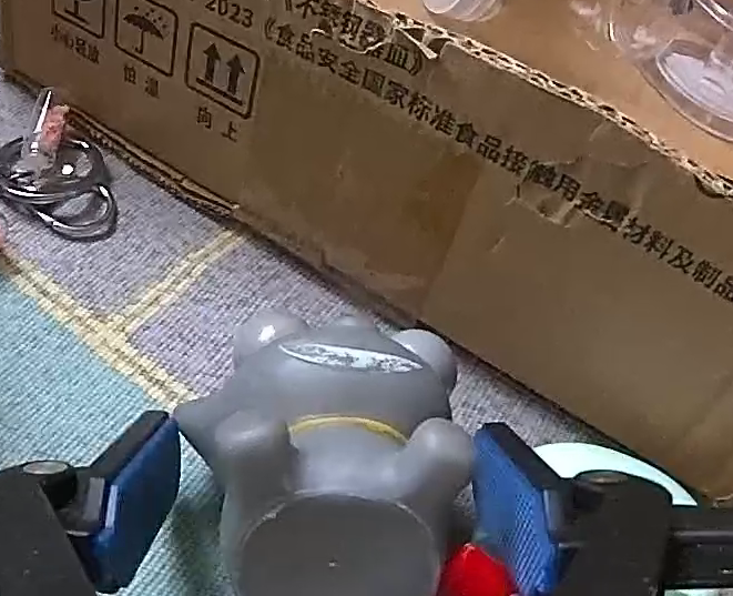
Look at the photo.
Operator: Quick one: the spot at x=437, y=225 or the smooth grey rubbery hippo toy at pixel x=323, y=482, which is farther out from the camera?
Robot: Of the smooth grey rubbery hippo toy at pixel x=323, y=482 and the spot at x=437, y=225, the one sitting further away is the spot at x=437, y=225.
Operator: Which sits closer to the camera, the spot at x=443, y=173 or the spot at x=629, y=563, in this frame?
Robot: In this photo, of the spot at x=443, y=173 and the spot at x=629, y=563, the one closer to the camera is the spot at x=629, y=563.
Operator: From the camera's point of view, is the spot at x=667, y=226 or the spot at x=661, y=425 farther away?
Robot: Of the spot at x=661, y=425 and the spot at x=667, y=226, the more distant from the viewpoint is the spot at x=661, y=425.
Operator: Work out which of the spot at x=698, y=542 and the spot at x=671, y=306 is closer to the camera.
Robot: Measured from the camera, the closer of the spot at x=698, y=542 and the spot at x=671, y=306 is the spot at x=698, y=542.
